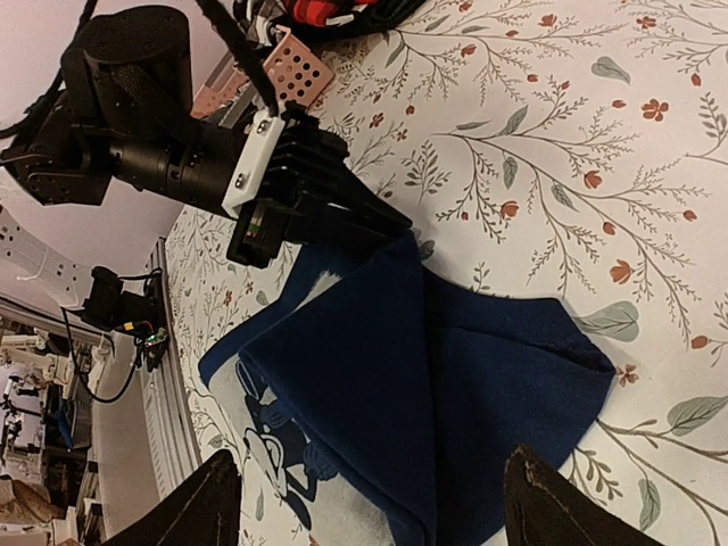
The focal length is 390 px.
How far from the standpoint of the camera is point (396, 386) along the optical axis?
17.8 cm

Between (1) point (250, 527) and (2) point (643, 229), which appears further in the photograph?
(1) point (250, 527)

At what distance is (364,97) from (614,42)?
24.4 centimetres

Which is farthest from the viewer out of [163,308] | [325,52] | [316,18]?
[163,308]

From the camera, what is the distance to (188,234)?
23.59 inches

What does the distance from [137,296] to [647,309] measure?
2.123ft

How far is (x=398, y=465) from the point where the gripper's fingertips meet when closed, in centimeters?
6.6

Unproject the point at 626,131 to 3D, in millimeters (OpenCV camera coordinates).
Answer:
(147, -79, 176)

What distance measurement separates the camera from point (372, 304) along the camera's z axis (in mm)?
201

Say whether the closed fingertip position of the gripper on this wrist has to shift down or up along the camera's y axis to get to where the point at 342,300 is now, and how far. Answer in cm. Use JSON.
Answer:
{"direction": "up", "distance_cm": 3.7}

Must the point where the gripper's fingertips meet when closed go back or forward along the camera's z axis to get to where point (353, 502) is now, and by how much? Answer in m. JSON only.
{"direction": "forward", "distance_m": 0.065}

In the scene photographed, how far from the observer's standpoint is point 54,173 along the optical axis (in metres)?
0.185

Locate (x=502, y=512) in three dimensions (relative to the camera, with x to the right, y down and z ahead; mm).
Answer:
(63, 112, 149)

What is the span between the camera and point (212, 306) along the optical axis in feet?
1.450

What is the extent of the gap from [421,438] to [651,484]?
11.0 centimetres

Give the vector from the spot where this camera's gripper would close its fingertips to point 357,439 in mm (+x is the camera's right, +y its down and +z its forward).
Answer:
(-5, 18, 59)

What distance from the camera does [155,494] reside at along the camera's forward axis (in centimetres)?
41.3

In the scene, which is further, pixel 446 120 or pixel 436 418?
pixel 446 120

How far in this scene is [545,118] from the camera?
0.710ft

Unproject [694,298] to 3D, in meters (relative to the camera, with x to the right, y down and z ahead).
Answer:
(0.148, 0.012, 0.131)

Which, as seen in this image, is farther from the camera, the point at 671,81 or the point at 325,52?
the point at 325,52

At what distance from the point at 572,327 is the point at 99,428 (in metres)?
0.976

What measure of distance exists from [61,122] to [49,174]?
0.117 feet

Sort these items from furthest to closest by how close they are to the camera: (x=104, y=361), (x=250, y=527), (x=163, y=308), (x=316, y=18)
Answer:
1. (x=104, y=361)
2. (x=163, y=308)
3. (x=316, y=18)
4. (x=250, y=527)

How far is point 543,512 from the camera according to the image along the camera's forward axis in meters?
0.067

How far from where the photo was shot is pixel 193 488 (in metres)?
0.071

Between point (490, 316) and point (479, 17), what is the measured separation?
27.1cm
